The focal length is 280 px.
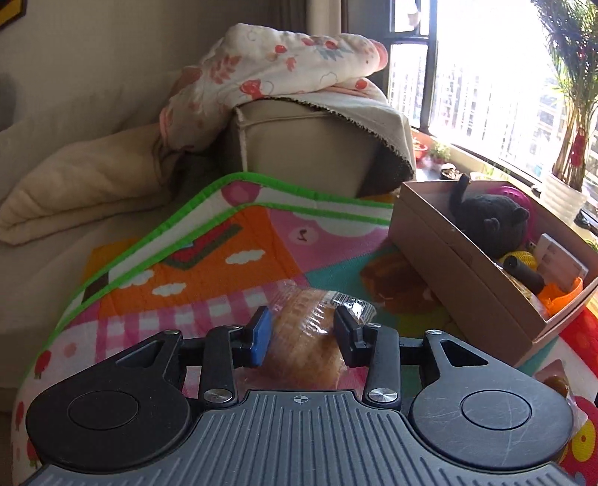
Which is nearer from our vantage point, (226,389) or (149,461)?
(149,461)

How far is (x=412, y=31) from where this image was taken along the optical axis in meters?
1.945

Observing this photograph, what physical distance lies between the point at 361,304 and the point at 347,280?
0.218ft

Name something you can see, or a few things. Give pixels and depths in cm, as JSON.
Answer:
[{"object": "wrapped bread roll", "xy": [299, 355], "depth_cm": 14.8}]

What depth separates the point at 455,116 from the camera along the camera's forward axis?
207.7 cm

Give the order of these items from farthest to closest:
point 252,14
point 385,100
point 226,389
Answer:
point 252,14 > point 385,100 > point 226,389

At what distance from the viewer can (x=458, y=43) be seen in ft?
5.537

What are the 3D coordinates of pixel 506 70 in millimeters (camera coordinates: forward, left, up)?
(1406, -1642, 1400)

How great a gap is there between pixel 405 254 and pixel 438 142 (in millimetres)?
2266

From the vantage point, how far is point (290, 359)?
0.483 feet

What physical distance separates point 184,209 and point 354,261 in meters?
0.205

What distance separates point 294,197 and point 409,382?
25.8 cm

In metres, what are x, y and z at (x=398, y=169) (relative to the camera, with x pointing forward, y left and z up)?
(0.360, -0.138, 0.108)

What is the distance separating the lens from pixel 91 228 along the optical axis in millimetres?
426

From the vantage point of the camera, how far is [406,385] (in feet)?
0.521

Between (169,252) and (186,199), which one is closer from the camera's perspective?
(169,252)

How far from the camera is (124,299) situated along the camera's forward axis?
0.214 meters

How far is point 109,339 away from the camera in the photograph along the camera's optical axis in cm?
17.7
